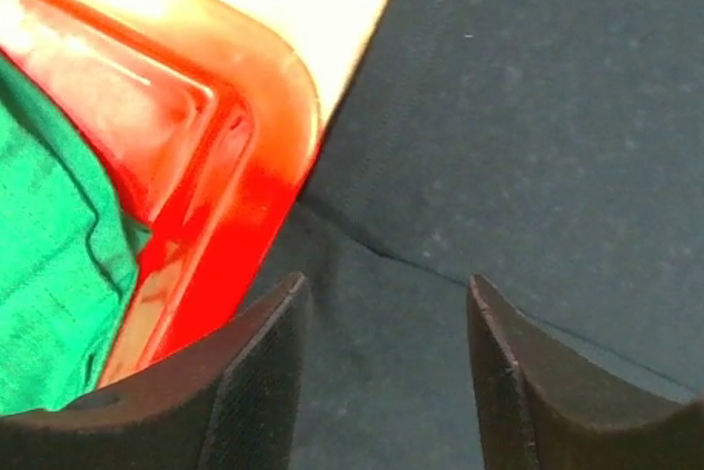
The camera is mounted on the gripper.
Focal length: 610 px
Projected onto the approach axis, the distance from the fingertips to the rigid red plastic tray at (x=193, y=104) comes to 63 mm.
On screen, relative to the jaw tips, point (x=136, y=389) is lower.
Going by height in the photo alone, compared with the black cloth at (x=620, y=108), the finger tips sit lower.
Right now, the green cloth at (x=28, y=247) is 108 mm from the gripper tips.
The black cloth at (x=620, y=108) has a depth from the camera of 230 mm.
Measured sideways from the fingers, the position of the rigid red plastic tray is 61 mm left.
